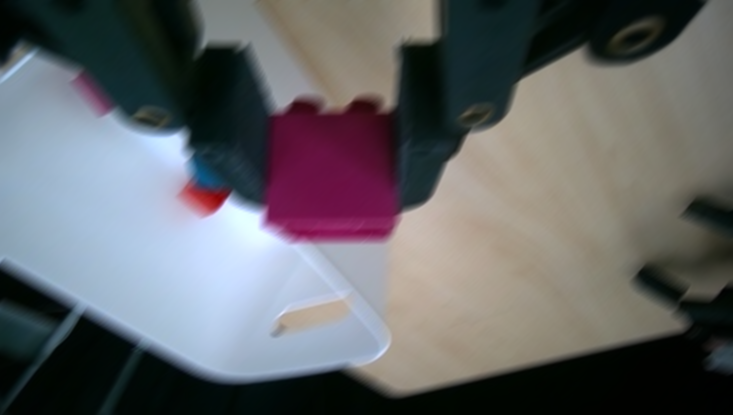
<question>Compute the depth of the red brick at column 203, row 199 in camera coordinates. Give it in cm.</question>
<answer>about 32.7 cm</answer>
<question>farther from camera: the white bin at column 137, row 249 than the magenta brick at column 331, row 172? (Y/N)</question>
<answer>Y</answer>
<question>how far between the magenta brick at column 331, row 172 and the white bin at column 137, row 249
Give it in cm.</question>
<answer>about 26.6 cm</answer>
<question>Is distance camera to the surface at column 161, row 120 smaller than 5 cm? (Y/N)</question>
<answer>N</answer>
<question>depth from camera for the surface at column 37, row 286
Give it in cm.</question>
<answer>about 163.8 cm</answer>
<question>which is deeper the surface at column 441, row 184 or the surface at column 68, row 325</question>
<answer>the surface at column 68, row 325</answer>
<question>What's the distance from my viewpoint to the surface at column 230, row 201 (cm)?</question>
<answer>about 36.4 cm</answer>
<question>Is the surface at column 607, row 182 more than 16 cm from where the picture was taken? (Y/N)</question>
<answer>Y</answer>
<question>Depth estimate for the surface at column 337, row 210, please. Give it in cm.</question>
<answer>about 8.8 cm</answer>
